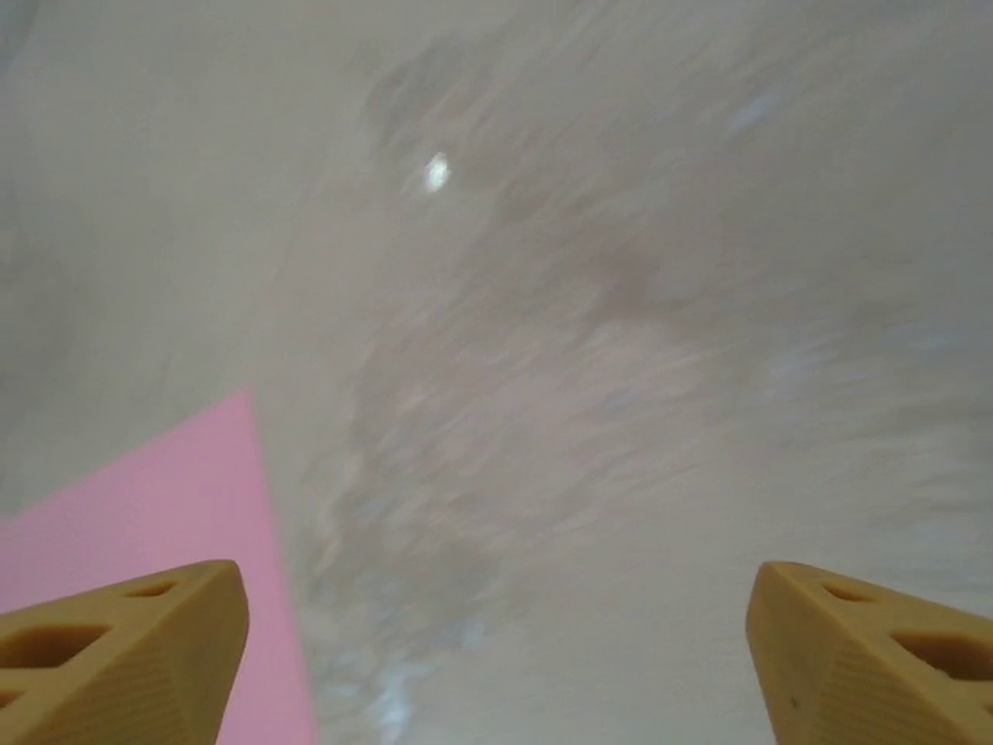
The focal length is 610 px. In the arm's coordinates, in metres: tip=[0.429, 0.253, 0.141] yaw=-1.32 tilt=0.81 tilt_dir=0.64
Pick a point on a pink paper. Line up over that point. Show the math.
Pink paper: at (183, 500)
Spot straight below the gripper: (637, 562)
Gap right in the picture ≈ -0.214 m
Gap up in the picture ≈ 0.024 m
Picture right, in the arm's axes = (cos(yaw), sin(yaw)) = (cos(-1.32), sin(-1.32)) = (0.248, -0.969)
Picture up, in the arm's axes = (-sin(yaw), cos(yaw)) = (0.969, 0.248)
Move = gap right * picture right + gap up * picture up = -0.214 * (0.248, -0.969) + 0.024 * (0.969, 0.248) = (-0.030, 0.213) m
New position = tip + move = (0.429, 0.253) + (-0.030, 0.213) = (0.399, 0.466) m
Distance to move = sqrt((-0.030)^2 + 0.213^2) = 0.215 m
Lined up to begin with (within 0.02 m)? 0.215 >= 0.02, so no
